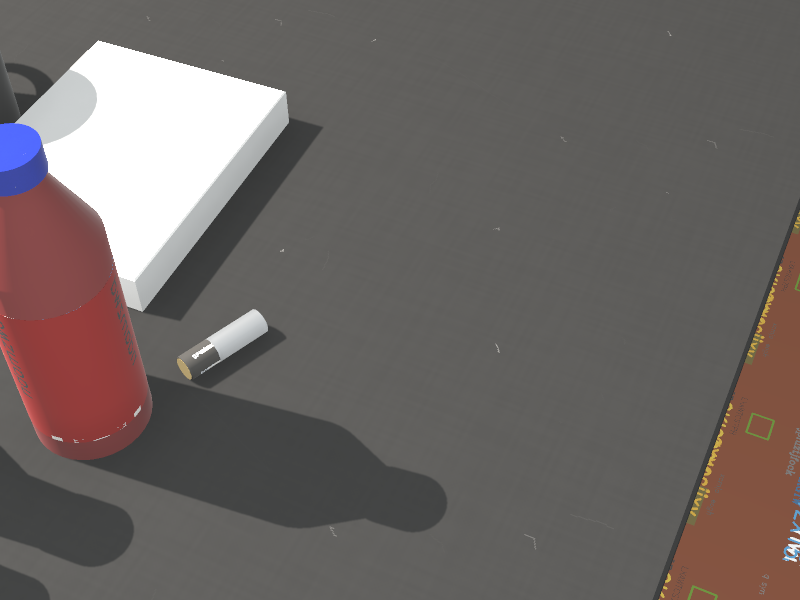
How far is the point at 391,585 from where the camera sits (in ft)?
1.759

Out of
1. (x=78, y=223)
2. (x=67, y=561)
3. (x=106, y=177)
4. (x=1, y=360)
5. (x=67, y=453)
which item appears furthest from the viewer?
(x=106, y=177)

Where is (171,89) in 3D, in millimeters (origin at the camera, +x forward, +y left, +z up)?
(739, 144, 132)

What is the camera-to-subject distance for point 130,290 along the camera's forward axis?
638mm

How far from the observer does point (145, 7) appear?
0.844 metres

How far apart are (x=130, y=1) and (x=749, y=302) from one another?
0.488 metres

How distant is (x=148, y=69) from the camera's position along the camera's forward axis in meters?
0.753

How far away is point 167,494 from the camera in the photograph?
0.570m

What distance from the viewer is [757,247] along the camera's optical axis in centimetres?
67.7

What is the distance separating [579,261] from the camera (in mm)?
671

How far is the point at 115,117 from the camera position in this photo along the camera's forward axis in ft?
2.366

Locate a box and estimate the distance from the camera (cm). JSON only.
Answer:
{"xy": [153, 151], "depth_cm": 70.0}

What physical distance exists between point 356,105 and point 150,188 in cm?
15.9

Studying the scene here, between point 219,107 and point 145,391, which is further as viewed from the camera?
point 219,107

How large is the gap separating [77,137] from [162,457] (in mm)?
229

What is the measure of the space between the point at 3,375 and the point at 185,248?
0.123 metres

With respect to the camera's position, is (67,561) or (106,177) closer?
(67,561)

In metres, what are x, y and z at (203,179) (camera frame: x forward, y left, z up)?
(0.683, 0.114, 0.070)
